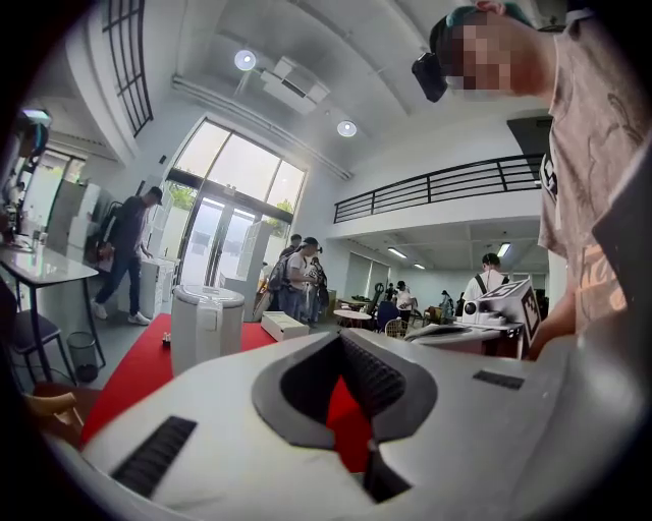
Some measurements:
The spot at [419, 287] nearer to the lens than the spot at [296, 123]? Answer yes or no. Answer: No
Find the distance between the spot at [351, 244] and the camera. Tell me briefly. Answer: Around 16.5 ft.
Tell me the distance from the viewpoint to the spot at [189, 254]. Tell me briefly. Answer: 8.5 ft.
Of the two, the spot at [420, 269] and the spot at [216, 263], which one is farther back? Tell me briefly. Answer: Looks like the spot at [420, 269].
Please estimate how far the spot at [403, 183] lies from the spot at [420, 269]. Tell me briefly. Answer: Around 11.8 ft.
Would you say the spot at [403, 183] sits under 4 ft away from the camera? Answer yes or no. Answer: No
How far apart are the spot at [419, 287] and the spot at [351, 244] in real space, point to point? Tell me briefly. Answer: They're about 10.0 ft apart.
